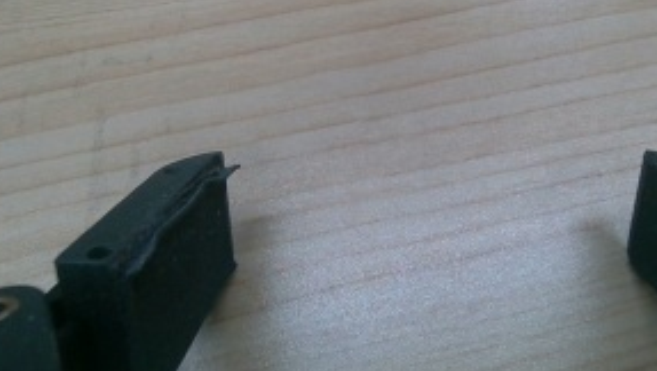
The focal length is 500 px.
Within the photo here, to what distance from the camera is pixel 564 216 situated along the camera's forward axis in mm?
105

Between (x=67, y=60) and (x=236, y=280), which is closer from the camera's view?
(x=236, y=280)

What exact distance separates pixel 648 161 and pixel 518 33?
0.188 ft

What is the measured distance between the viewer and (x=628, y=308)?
9.6 centimetres

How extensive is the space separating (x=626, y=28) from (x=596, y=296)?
73mm

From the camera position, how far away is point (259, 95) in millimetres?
124

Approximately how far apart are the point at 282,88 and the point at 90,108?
4.8 cm

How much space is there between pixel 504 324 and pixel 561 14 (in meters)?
0.083

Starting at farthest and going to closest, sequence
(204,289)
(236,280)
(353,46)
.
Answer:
(353,46), (236,280), (204,289)

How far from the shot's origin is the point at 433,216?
10.8 centimetres

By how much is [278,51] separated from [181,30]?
1.08 inches

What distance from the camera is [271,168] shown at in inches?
4.58

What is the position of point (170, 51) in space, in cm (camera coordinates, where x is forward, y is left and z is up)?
(13.2, 4.1, 3.5)

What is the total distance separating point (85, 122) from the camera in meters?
0.126

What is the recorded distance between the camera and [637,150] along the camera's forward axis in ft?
0.358

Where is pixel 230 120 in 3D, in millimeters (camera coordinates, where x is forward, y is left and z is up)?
(122, 23, 16)

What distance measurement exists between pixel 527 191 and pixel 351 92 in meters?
0.048

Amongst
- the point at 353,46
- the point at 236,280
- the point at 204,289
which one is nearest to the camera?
the point at 204,289

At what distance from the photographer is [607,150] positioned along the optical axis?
0.110m

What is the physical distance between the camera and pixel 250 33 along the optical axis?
0.132 m

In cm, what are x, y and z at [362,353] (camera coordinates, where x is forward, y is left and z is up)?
(9.9, -0.7, -3.3)

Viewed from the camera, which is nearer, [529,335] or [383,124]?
[529,335]
